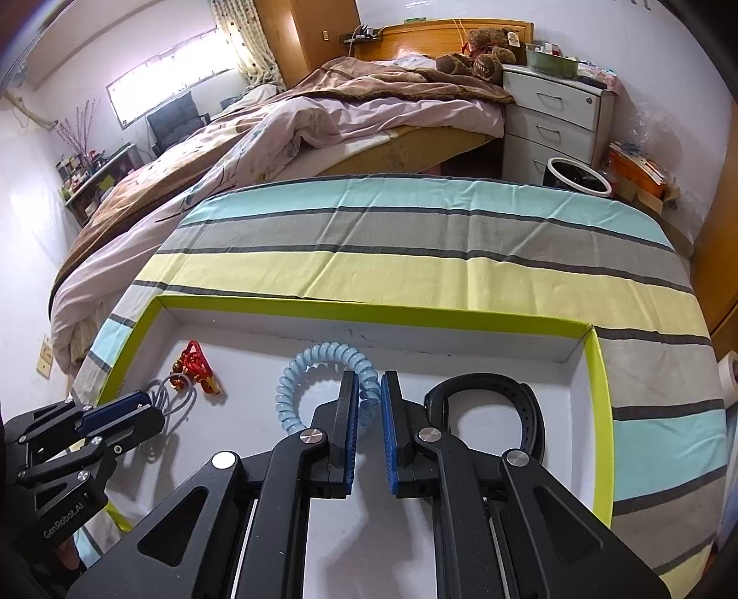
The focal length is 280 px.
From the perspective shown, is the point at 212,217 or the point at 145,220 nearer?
the point at 212,217

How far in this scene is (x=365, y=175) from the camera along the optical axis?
0.267 metres

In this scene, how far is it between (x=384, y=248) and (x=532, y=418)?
0.147 meters

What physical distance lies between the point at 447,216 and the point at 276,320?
0.150 m

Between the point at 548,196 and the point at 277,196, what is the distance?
0.898 feet

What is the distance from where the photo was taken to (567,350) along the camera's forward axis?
11.0 centimetres

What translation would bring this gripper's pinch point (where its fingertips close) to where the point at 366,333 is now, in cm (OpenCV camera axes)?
(-0.1, -2.4, 1.3)

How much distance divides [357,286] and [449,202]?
113 mm

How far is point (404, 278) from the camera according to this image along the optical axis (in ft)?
0.590

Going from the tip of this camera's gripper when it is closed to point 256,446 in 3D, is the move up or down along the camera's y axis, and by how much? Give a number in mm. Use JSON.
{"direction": "down", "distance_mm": 33}

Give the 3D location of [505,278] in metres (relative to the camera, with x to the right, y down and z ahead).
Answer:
(0.087, -0.020, 0.164)

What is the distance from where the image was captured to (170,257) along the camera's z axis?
10.41 inches

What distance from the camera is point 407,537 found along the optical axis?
90 millimetres

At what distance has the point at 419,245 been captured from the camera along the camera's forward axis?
0.641 ft

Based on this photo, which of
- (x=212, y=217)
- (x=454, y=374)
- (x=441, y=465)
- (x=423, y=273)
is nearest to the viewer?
(x=441, y=465)

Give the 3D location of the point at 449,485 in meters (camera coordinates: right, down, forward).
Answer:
(0.020, 0.043, 0.058)

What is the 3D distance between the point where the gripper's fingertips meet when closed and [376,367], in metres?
0.015

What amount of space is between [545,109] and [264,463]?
1168mm

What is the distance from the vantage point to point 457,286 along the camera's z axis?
0.549 feet

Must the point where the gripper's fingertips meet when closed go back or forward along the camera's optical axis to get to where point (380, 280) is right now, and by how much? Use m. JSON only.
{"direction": "forward", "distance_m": 0.053}

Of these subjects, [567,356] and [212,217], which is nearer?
[567,356]

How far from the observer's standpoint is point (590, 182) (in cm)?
67.2

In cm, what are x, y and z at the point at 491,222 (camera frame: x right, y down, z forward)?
(9.6, -6.7, 19.6)

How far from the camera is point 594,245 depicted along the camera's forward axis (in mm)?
164

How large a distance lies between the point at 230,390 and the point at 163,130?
8.776ft

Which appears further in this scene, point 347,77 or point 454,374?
point 347,77

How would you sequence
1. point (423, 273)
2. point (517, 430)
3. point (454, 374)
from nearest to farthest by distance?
point (517, 430)
point (454, 374)
point (423, 273)
